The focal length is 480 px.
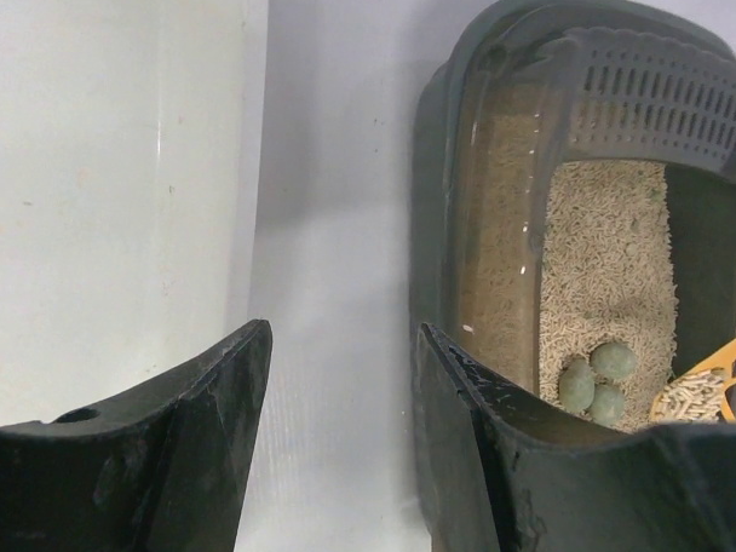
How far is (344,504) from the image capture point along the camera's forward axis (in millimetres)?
282

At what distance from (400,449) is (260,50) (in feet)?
0.788

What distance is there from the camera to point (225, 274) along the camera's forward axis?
0.236m

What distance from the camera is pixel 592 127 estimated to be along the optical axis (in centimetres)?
23.2

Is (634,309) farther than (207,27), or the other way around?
(634,309)

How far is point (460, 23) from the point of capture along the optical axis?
281 mm

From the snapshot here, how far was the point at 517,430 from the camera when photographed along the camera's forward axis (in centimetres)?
7.2

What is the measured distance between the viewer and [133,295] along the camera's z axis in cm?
21.9

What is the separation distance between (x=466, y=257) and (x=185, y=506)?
0.157 meters

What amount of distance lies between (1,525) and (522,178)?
0.668 ft

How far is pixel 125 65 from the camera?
0.680ft

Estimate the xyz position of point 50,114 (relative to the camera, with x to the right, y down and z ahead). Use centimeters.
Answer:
(-13.5, -6.8, 19.7)

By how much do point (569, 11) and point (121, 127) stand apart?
0.712ft

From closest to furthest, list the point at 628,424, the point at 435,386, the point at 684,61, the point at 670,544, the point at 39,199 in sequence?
the point at 670,544, the point at 435,386, the point at 39,199, the point at 684,61, the point at 628,424

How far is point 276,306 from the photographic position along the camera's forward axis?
25.0cm

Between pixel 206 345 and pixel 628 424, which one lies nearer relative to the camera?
pixel 206 345

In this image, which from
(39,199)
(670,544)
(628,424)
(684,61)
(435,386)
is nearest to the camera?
(670,544)

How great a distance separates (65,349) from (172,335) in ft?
0.148

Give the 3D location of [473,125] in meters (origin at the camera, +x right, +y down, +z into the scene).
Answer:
(0.047, -0.066, 0.209)

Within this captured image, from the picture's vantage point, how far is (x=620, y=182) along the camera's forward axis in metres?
0.331

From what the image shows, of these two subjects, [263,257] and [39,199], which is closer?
[39,199]

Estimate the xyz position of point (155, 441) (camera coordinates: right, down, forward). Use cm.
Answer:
(-3.5, 2.7, 7.7)

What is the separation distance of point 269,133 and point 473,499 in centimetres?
20.3
